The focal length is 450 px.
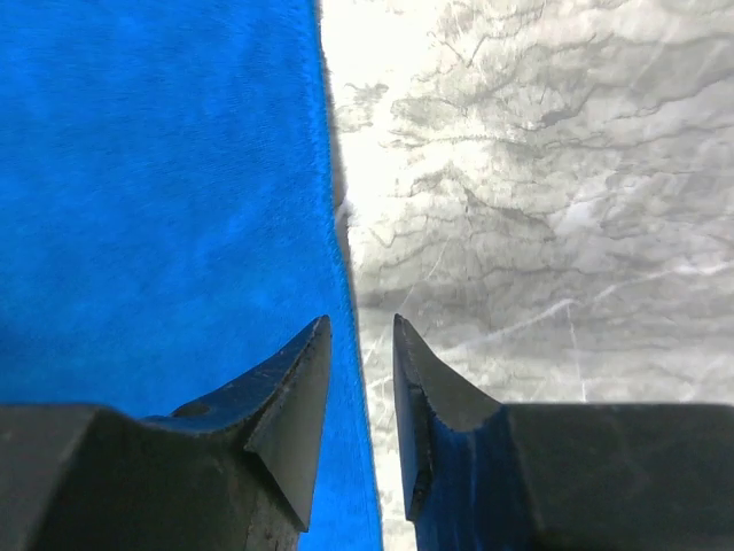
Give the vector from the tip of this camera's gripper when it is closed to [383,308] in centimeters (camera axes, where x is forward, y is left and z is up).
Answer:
(1.7, -0.8, 0.6)

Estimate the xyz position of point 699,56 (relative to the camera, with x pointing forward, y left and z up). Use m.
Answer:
(0.122, -0.088, 0.059)

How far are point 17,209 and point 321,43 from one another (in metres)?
0.130

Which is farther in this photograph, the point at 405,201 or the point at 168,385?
the point at 168,385

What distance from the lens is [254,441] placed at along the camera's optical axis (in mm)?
60

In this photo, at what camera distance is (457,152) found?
0.464ft

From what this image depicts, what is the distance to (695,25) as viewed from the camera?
4.71 inches

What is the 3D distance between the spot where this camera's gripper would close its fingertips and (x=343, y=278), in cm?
2.2

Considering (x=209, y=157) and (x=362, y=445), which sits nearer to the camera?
(x=209, y=157)

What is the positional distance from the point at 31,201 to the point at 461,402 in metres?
0.173

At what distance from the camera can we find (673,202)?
5.41 inches

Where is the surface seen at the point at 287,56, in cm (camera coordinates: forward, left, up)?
(13.6, 2.7, 6.5)

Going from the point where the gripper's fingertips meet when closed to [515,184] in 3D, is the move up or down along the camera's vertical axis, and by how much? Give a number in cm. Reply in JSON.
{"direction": "up", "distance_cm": 4.7}

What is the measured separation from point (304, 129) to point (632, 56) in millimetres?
97

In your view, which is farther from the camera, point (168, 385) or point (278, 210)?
point (168, 385)

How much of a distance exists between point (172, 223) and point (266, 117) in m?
0.053

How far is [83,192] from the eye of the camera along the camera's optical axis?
160 mm

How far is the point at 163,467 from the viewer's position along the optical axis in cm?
4.2

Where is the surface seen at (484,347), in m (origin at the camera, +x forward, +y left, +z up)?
(0.166, -0.040, -0.027)

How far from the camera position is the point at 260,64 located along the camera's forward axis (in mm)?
137

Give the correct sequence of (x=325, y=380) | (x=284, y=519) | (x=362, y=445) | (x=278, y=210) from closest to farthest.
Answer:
(x=284, y=519) < (x=325, y=380) < (x=278, y=210) < (x=362, y=445)

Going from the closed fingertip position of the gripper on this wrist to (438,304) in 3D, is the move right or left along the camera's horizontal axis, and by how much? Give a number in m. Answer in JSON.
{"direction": "right", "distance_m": 0.028}

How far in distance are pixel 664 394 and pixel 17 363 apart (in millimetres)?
264

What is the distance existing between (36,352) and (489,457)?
222 millimetres

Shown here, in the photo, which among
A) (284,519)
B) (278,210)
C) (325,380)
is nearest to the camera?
(284,519)

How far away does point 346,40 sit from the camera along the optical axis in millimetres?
134

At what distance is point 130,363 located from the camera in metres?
0.189
